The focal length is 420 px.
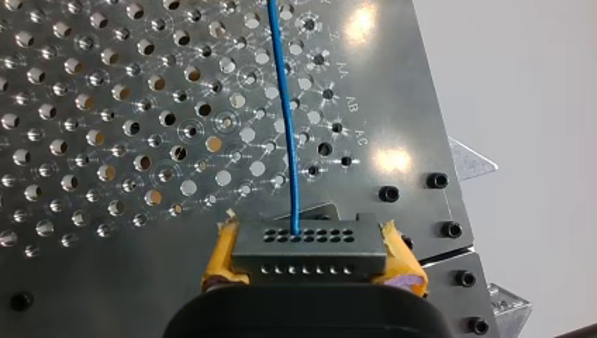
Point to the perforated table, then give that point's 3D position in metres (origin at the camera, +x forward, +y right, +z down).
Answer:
(106, 141), at (0.233, -0.106, -0.022)

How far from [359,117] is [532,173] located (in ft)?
0.402

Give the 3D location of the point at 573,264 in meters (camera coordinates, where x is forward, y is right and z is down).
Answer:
(0.286, 0.184, 0.056)

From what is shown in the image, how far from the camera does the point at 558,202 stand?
278mm

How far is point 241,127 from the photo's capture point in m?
0.239

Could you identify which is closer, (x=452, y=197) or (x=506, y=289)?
(x=452, y=197)

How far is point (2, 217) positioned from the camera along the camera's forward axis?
22.9cm

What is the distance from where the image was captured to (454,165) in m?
0.250

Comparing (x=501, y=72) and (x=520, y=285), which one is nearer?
(x=501, y=72)

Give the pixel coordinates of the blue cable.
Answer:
(287, 120)

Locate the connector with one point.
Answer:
(310,248)

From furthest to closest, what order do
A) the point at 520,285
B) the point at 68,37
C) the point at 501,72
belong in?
the point at 520,285 → the point at 501,72 → the point at 68,37

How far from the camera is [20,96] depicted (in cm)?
22.8

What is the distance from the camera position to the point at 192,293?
0.786 feet

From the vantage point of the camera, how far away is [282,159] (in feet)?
0.792

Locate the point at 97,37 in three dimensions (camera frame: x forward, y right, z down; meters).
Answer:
(0.231, -0.110, -0.078)

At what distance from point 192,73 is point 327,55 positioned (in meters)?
0.077

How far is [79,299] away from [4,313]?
0.133 feet

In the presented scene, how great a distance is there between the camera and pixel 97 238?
0.234 meters

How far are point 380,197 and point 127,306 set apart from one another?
0.155 m
